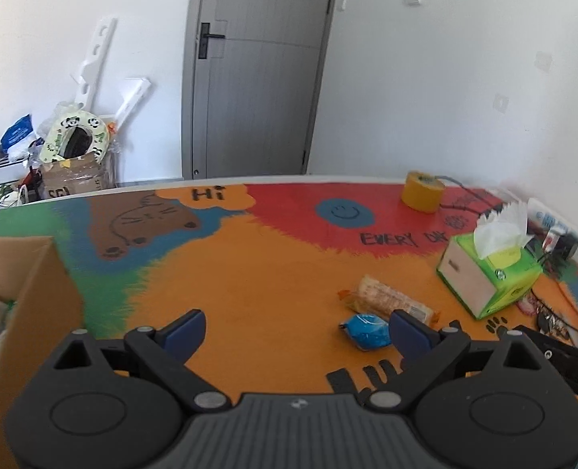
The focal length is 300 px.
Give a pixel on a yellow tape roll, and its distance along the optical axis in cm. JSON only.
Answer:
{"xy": [422, 192], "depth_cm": 49.4}

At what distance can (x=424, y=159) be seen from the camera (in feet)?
3.270

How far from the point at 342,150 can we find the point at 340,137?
8.1 centimetres

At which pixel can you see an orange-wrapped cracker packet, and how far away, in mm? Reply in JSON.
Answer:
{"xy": [390, 298], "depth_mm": 279}

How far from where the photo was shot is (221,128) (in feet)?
5.728

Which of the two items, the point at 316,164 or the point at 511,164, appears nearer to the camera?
the point at 511,164

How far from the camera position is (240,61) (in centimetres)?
153.6

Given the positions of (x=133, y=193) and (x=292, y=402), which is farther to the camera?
(x=133, y=193)

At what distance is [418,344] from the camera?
104 mm

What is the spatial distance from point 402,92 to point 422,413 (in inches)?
49.16

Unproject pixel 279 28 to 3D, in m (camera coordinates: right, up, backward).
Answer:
(-0.067, 1.227, -1.474)

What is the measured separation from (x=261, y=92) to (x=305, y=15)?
0.579 metres

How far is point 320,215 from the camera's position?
0.446 m

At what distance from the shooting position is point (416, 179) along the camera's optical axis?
0.508m

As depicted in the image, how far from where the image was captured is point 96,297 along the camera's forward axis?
261mm

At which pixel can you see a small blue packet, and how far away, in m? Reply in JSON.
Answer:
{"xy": [368, 330], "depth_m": 0.240}

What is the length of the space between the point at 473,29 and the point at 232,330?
105.0cm

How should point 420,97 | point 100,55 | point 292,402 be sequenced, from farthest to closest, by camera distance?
point 100,55 → point 420,97 → point 292,402

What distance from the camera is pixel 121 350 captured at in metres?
0.082

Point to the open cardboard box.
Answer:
(33, 294)

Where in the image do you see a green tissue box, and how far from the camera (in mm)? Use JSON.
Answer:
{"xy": [490, 270], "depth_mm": 277}

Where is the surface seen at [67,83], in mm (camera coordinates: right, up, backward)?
(-1295, 889, -1214)
